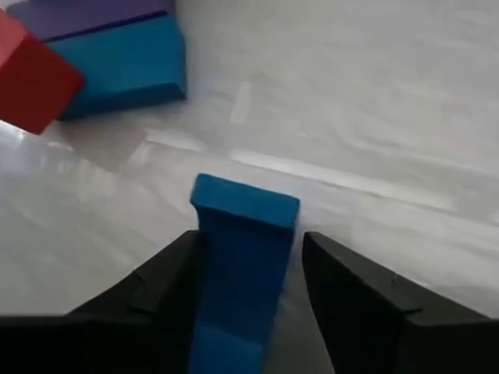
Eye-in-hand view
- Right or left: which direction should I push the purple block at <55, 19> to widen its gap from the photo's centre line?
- Left
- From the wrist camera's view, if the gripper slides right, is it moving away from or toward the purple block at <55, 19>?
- Away from
